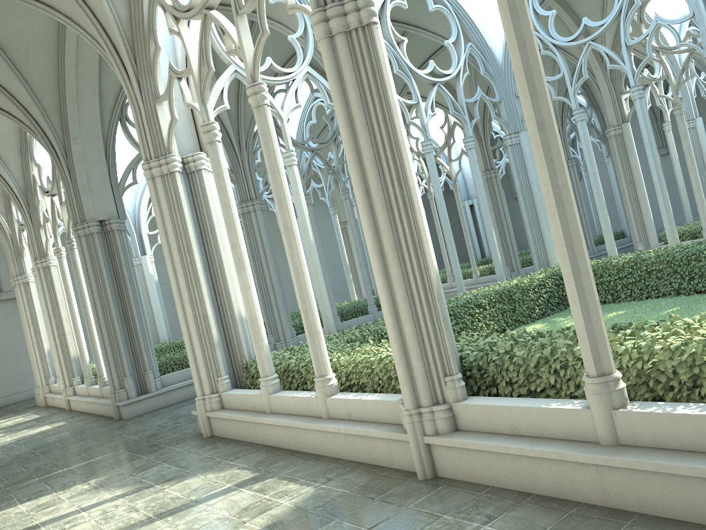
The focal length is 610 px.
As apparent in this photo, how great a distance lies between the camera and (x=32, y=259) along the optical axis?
17681mm

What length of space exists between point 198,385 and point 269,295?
20.0 ft

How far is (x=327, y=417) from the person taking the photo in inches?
259

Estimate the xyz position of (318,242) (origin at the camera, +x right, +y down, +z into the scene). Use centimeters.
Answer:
(-89, -59, 1600)

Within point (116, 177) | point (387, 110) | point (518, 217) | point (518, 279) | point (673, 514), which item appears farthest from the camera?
point (518, 217)

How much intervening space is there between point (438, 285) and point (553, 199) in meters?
1.41

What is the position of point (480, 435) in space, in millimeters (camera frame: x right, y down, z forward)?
(1002, 1332, 4792)

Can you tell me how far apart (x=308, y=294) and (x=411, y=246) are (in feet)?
6.06

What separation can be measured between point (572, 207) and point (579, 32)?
10.0 metres

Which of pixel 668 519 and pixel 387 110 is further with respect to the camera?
pixel 387 110

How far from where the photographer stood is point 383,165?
5160mm

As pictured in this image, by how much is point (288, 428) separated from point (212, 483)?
103 centimetres

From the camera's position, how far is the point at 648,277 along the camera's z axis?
11253 millimetres

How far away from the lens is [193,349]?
29.0 ft

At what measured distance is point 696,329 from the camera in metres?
4.37

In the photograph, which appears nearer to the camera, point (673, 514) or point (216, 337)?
point (673, 514)

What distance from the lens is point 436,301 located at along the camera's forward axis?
5100 millimetres

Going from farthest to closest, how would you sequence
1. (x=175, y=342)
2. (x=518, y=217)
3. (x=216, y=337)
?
(x=518, y=217) → (x=175, y=342) → (x=216, y=337)

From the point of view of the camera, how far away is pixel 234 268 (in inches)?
371

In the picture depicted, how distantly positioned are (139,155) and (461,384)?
10.8 metres

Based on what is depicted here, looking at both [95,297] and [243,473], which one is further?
[95,297]

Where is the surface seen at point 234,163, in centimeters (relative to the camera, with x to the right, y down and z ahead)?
(-289, -247, 1492)

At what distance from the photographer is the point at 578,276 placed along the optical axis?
13.1 ft
